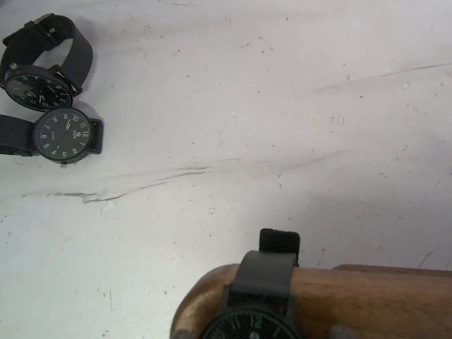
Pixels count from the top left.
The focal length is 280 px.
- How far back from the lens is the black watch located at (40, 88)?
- Roughly 20.4 centimetres from the viewpoint.
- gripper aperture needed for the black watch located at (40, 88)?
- I'd estimate 6.3 centimetres.
